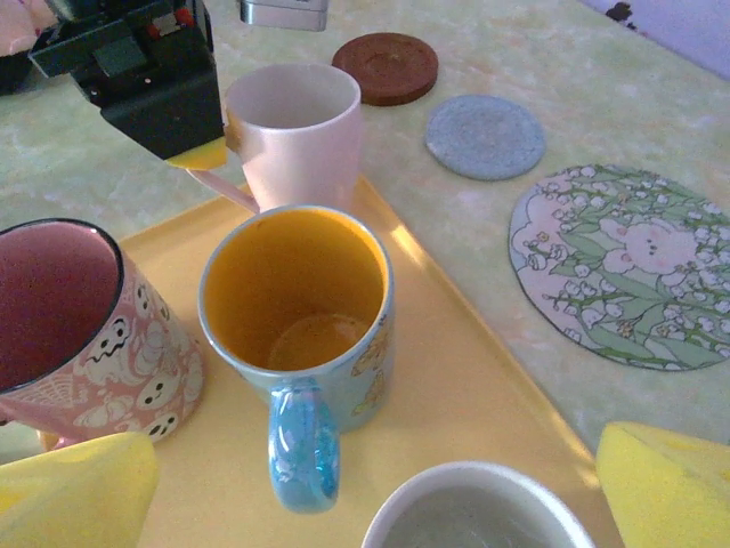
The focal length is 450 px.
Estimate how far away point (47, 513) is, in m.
0.07
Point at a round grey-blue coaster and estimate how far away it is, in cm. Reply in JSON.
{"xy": [488, 137], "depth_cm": 39.4}
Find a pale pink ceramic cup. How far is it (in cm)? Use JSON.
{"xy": [299, 131], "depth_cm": 24.4}
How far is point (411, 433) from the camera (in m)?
0.27
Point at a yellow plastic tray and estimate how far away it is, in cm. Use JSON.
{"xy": [479, 399], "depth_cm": 27.4}
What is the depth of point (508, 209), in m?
0.36
